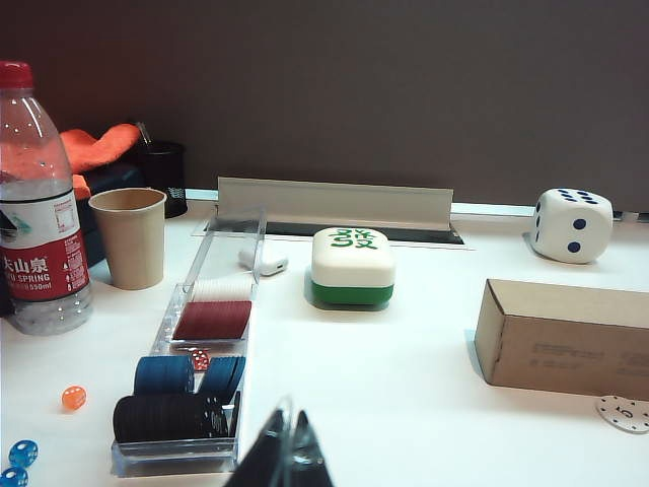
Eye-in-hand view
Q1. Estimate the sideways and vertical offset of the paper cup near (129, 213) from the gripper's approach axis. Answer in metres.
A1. 0.193 metres left, 0.112 metres down.

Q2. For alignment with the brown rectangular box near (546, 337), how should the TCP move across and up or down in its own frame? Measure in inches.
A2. 6.8 inches right, 6.2 inches down.

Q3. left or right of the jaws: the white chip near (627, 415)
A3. Right.

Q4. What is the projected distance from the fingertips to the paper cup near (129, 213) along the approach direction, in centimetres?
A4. 34.2 centimetres.

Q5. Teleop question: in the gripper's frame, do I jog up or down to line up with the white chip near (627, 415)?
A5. Down.

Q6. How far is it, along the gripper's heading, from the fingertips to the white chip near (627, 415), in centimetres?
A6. 18.5 centimetres.

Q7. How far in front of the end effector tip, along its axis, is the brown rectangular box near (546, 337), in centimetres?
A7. 21.7 centimetres.

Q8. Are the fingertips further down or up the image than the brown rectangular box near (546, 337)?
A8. Down.

